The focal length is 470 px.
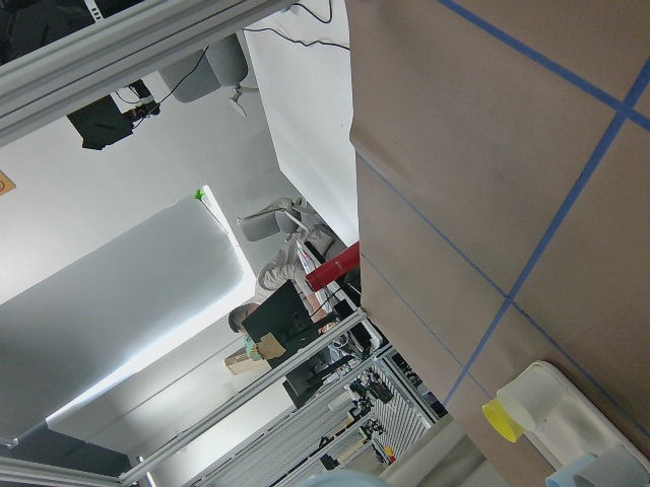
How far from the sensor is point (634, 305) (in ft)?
1.696

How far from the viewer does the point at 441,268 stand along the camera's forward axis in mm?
889

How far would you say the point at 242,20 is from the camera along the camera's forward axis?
21.25 inches

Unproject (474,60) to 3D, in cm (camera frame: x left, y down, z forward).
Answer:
(-16.3, -19.9, 51.5)

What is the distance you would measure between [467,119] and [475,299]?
37.4 centimetres

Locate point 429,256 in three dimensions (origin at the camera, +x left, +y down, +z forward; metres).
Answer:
(-0.198, 0.028, 0.904)

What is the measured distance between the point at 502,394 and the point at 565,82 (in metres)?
0.505

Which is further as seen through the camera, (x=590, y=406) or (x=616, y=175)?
(x=590, y=406)

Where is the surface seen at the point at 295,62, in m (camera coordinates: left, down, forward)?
(0.080, -0.459, 1.200)

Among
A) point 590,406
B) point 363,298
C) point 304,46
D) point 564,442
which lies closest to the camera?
point 590,406

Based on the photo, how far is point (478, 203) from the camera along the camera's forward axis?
66.4 cm

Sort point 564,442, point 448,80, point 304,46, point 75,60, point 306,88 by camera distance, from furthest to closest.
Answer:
point 306,88 > point 304,46 > point 564,442 > point 448,80 > point 75,60

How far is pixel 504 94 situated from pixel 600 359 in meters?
0.379

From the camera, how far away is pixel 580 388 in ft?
2.311

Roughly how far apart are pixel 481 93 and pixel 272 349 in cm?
202.9

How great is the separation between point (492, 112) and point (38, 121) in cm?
49.2

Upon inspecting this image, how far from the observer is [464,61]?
1.737 ft

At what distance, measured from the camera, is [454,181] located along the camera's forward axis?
2.243 feet

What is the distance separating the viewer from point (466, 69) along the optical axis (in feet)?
1.750

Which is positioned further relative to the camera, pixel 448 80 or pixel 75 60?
pixel 448 80

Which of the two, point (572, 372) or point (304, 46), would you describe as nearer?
point (572, 372)

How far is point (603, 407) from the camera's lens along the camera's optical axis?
2.233 ft

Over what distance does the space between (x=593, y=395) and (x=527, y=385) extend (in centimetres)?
8.9
